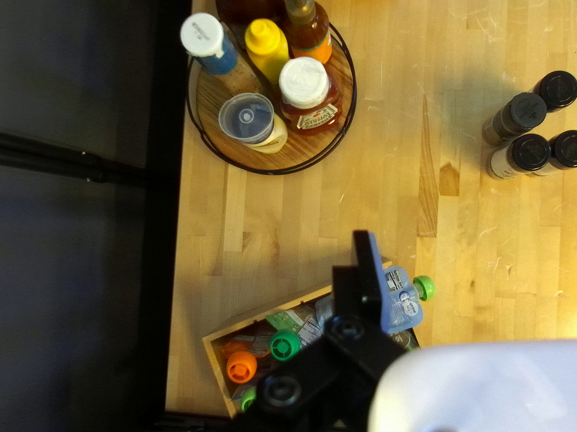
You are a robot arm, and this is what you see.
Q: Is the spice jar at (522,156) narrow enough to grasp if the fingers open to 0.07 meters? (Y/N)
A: Y
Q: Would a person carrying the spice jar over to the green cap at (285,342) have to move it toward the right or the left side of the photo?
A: left
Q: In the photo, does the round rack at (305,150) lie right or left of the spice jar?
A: left
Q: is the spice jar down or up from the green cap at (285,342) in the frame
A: up
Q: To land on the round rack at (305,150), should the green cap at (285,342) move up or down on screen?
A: up
